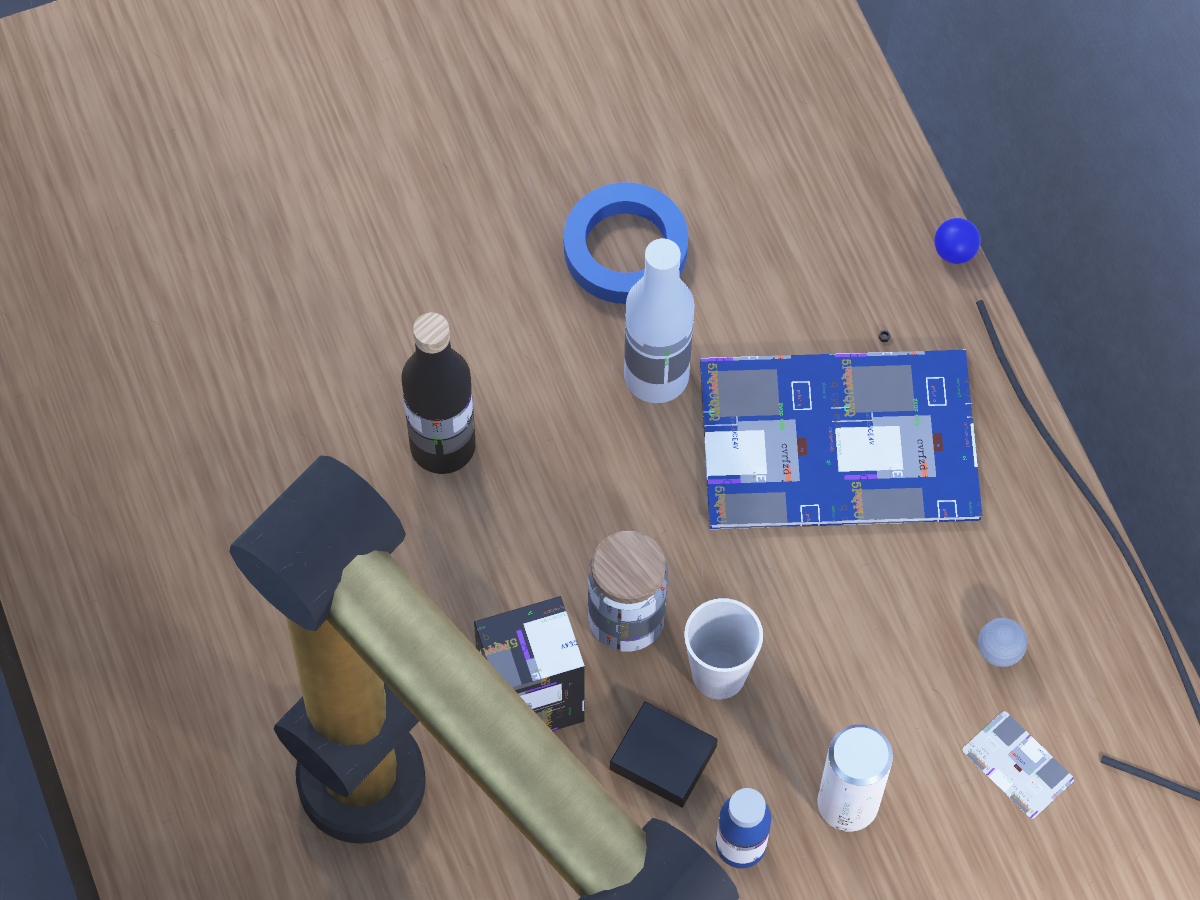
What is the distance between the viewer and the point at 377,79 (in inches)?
113.34

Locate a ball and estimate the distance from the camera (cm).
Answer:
(1002, 642), 259.7 cm

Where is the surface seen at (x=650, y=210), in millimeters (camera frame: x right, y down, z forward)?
(47, -224, 2798)

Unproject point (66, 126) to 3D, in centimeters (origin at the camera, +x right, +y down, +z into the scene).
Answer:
(-50.9, -30.9, 285.5)

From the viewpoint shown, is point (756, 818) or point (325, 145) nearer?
point (756, 818)

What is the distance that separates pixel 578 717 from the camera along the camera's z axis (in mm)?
2592

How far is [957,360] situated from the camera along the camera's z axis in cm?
274.5

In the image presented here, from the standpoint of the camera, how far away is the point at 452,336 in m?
2.76

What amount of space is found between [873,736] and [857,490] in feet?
0.99

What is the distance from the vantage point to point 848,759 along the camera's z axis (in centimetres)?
245.4

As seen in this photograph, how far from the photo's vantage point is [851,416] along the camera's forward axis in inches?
107.10

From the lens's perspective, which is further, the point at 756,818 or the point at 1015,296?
the point at 1015,296

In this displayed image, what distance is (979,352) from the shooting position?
2.76 metres

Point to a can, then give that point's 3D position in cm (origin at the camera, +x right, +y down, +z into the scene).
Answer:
[854,777], at (20.8, 26.8, 244.7)

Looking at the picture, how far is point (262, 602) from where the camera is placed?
265.3 cm

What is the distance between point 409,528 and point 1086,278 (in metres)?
0.94

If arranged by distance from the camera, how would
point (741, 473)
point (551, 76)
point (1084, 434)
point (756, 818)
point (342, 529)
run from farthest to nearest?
1. point (1084, 434)
2. point (551, 76)
3. point (741, 473)
4. point (756, 818)
5. point (342, 529)

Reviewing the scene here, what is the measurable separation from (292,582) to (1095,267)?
1419 mm

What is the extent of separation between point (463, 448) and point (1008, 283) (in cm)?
105.2
